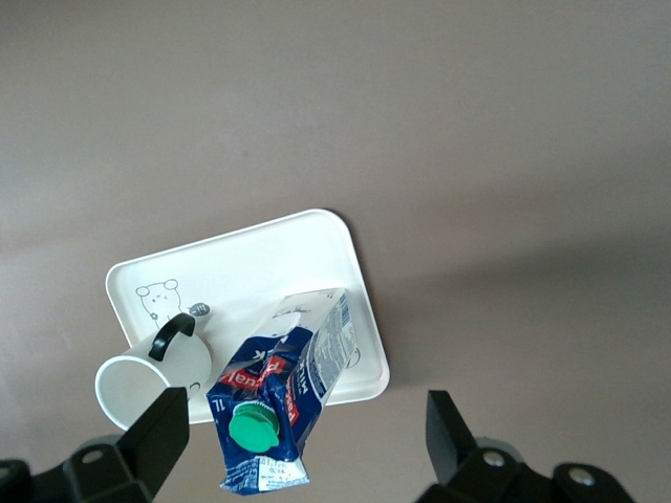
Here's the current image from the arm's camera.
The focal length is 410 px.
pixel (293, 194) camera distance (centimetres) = 41.5
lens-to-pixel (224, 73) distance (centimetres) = 39.8
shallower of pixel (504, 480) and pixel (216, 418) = pixel (504, 480)
